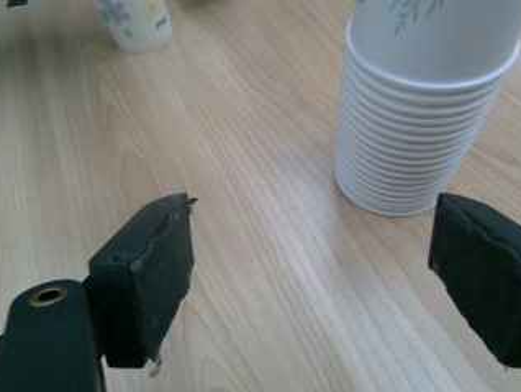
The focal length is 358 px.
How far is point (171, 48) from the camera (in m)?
0.33
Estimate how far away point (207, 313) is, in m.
0.19
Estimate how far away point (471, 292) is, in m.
0.08
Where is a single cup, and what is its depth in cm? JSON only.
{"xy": [133, 20], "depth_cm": 30.4}
